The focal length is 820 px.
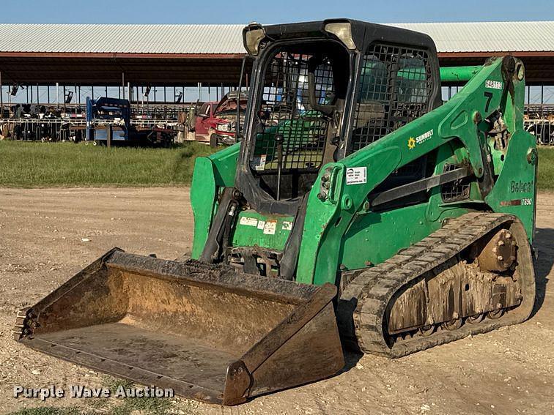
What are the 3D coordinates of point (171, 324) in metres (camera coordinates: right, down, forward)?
(-0.81, 0.89, 6.22)

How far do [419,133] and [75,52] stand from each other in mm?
31167

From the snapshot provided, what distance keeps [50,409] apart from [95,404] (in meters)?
0.26

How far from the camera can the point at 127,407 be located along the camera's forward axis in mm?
4699

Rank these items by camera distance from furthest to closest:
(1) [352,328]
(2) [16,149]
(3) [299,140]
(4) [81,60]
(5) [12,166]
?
(4) [81,60] > (2) [16,149] > (5) [12,166] > (3) [299,140] > (1) [352,328]

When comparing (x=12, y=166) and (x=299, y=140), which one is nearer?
(x=299, y=140)

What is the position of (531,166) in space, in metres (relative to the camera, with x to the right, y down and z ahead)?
(2.36, -0.38, 7.59)

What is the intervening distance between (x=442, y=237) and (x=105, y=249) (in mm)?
5185

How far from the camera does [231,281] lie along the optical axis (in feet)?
18.4

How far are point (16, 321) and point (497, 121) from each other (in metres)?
4.39

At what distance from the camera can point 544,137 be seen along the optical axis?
104 feet

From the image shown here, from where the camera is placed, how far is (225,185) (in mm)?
6863

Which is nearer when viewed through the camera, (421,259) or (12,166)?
(421,259)

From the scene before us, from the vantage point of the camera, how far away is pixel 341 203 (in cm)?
568

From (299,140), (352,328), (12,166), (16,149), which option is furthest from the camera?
(16,149)

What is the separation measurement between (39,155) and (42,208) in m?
8.57

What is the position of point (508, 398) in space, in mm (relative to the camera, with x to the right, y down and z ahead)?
(1457, 1201, 5137)

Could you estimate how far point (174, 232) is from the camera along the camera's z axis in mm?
11875

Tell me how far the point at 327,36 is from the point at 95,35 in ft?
118

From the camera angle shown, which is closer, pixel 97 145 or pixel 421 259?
pixel 421 259

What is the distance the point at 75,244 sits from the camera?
10664 mm

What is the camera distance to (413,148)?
621 cm

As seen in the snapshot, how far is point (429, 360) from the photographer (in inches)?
227
